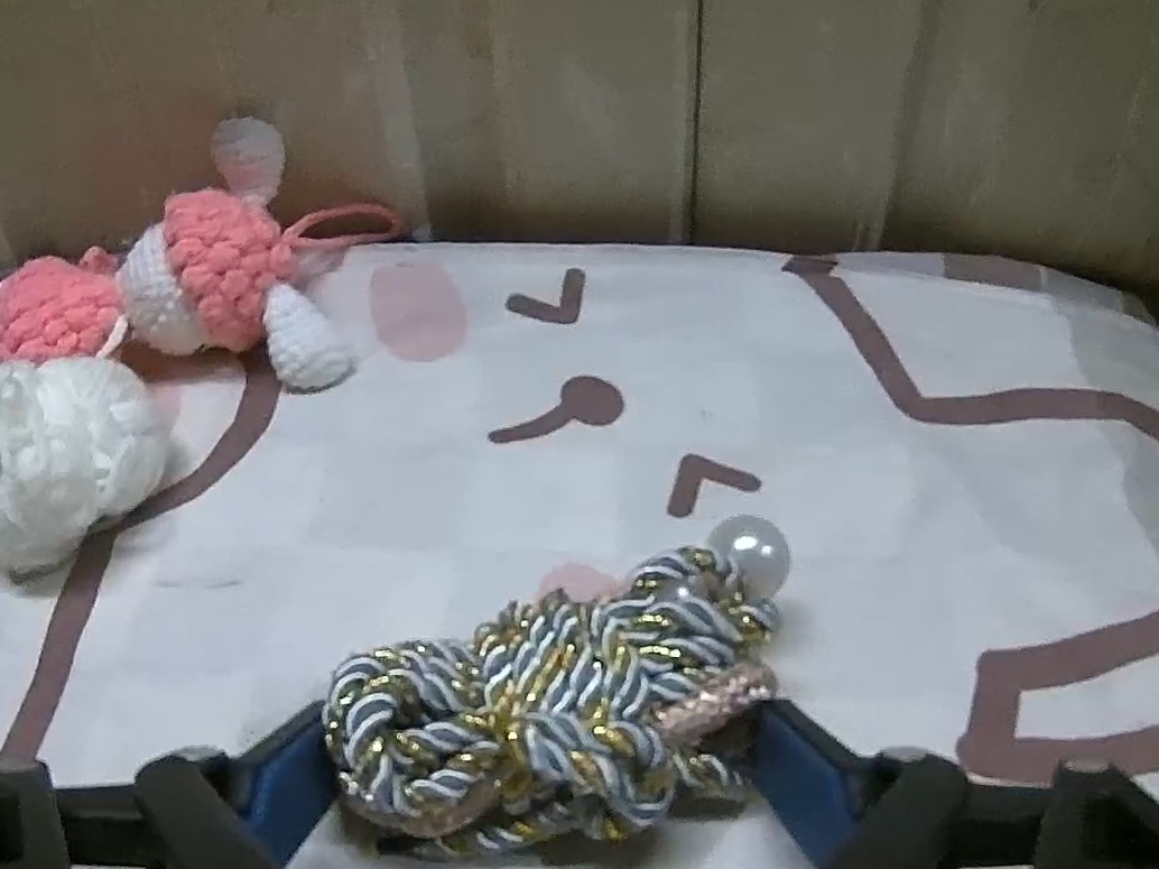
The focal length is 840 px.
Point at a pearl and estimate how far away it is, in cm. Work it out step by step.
Pixel: (756, 552)
Endpoints: (728, 519), (781, 586)
Span in pixels = sqrt((781 - 728)**2 + (586 - 519)**2) = 85 px
Real span ~ 1.9 cm
Depth = focal length * real span / span in pixels = 840 * 1.9 / 85 = 18.8 cm
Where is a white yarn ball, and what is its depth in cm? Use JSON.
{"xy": [48, 450], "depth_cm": 17.8}
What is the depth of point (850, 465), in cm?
21.0
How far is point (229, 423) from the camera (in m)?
0.231
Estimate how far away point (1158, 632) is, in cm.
17.1
